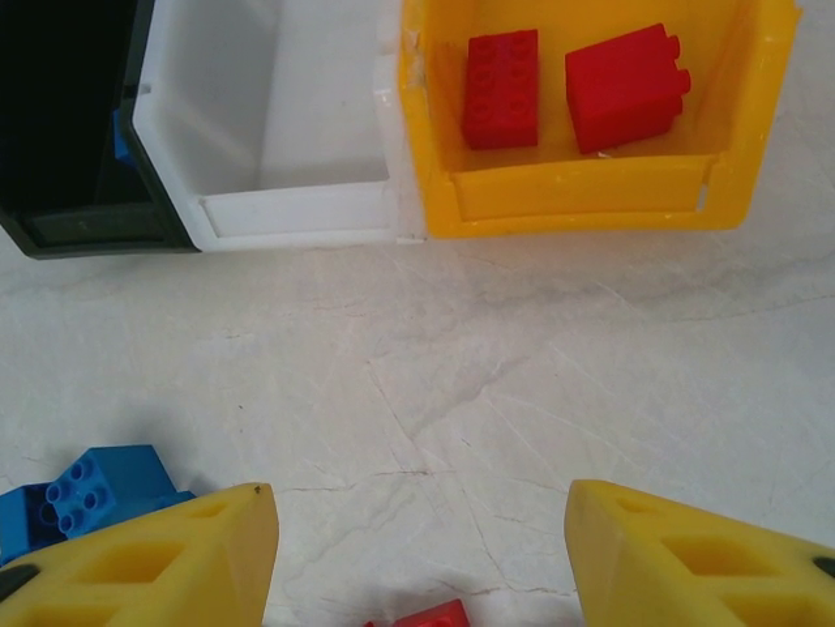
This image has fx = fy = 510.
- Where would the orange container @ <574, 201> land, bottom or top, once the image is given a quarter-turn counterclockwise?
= top
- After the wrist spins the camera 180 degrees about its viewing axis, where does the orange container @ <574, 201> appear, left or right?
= left
